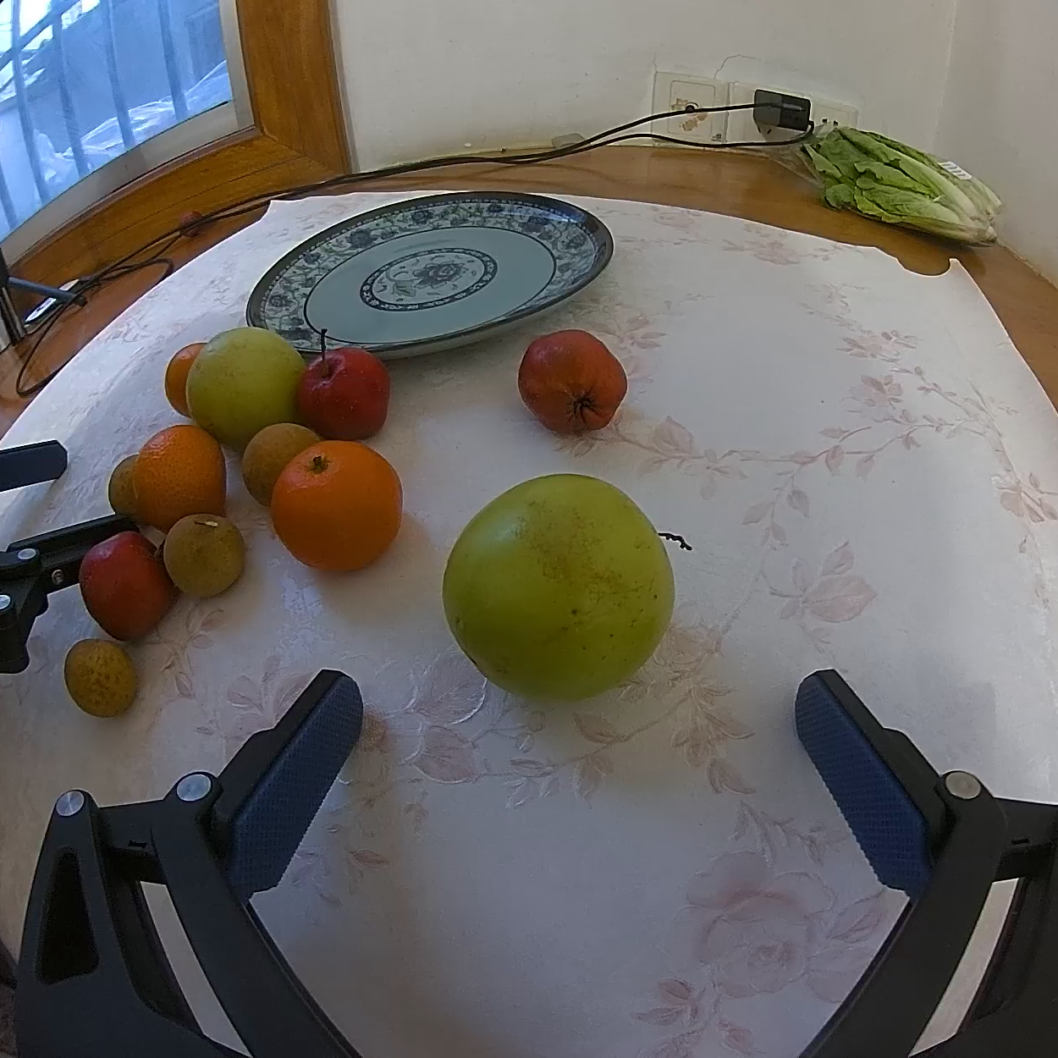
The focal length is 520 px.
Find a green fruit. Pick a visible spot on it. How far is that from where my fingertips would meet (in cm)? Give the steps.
Where the fingertips would meet: at (587, 667), depth: about 12.9 cm
Green fruit: at (558, 582), depth: about 9.0 cm
Ahead = object depth - fingertip depth = 9.0 - 12.9 = -3.9 cm
Right of the fingertips: about -0.5 cm
Down from the fingertips: about -2.6 cm
Total distance = sqrt(ahead^2 + right^2 + down^2) = sqrt((-3.9)^2 + (-0.5)^2 + (-2.6)^2) = 4.7 cm
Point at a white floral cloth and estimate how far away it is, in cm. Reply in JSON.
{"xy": [628, 873], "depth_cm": 9.0}
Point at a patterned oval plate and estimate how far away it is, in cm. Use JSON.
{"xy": [435, 272], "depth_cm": 22.7}
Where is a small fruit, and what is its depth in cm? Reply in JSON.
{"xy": [336, 498], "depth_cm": 11.5}
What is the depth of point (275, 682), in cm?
11.1
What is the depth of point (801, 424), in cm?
16.8
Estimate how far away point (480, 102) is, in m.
0.41
